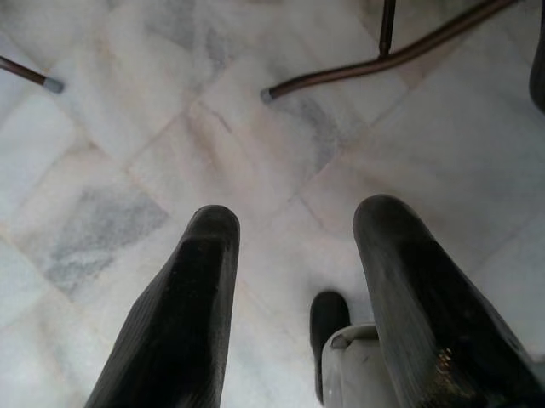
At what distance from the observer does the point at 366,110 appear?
65.9 cm

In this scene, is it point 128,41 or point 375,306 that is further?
point 128,41

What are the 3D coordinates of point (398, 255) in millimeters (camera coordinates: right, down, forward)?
(26, 11, 74)

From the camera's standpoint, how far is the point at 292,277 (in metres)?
0.628

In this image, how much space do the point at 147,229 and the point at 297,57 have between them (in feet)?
1.445

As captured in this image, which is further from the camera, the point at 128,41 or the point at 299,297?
the point at 128,41

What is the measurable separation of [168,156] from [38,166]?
25.9 cm

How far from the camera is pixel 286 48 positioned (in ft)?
2.239

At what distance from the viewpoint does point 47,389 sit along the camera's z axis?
0.625m

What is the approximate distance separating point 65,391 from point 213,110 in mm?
584

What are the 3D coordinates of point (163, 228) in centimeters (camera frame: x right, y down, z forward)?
(-20.9, 4.6, 64.9)

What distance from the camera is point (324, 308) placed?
1.967 feet

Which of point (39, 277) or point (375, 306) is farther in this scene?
point (39, 277)

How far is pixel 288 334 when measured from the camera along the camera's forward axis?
61.7 centimetres

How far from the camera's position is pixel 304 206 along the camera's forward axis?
642 mm

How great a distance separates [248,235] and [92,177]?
1.064 ft

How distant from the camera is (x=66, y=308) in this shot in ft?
2.102

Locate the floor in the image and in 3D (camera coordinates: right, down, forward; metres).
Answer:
(128, 153), at (-0.286, -0.097, 0.671)
